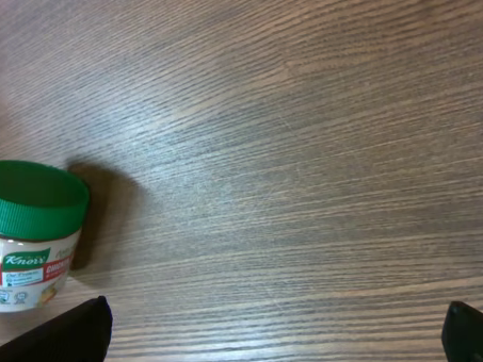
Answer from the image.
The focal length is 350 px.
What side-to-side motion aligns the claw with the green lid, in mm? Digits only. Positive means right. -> -149
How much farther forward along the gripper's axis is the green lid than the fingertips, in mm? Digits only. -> 108
